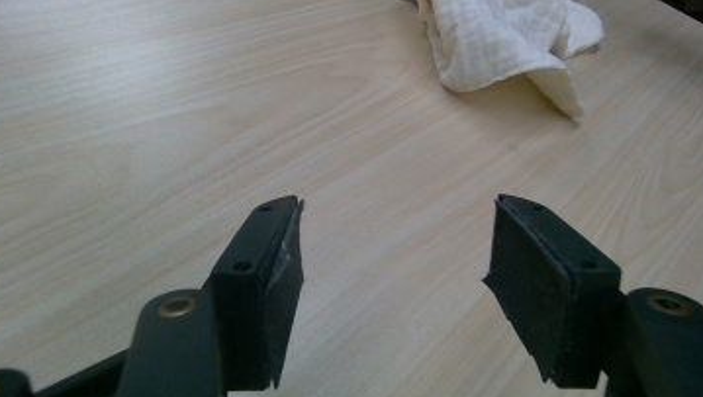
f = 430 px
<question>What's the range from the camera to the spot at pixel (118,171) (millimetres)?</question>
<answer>173 millimetres, roughly.</answer>
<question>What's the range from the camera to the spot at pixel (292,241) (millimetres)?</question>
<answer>92 millimetres, roughly.</answer>
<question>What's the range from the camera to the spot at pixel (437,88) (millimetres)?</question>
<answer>261 millimetres, roughly.</answer>
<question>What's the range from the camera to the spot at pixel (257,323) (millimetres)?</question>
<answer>72 millimetres, roughly.</answer>
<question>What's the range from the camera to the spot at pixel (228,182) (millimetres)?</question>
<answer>182 millimetres, roughly.</answer>
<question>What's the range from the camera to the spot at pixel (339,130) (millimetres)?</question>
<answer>219 millimetres, roughly.</answer>
